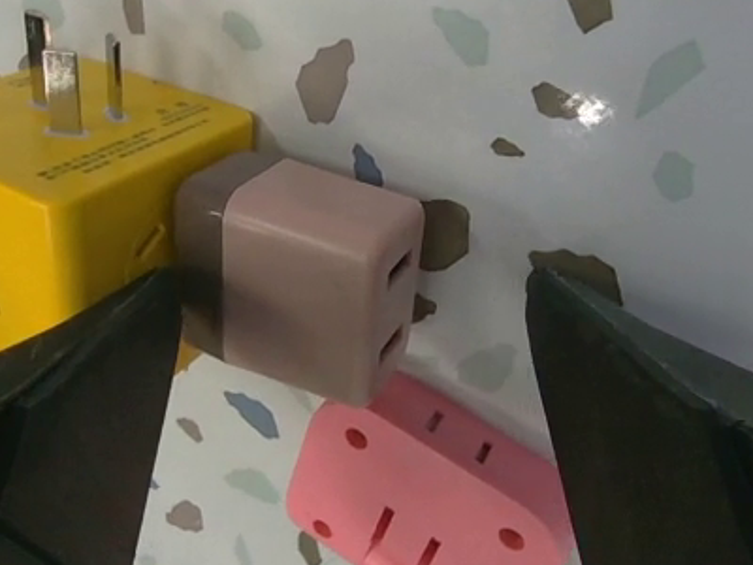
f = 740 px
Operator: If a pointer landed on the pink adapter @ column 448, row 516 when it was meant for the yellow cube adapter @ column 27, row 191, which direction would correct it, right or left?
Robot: left
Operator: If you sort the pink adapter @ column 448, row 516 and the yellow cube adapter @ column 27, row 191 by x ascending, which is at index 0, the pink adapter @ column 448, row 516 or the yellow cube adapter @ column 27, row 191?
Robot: the yellow cube adapter
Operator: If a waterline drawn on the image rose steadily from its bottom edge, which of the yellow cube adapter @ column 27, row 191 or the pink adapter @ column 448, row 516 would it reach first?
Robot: the pink adapter
